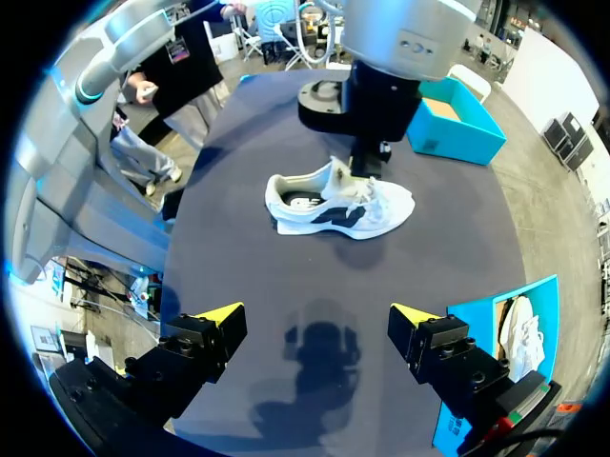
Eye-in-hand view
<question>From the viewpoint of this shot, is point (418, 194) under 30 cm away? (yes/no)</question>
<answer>no</answer>
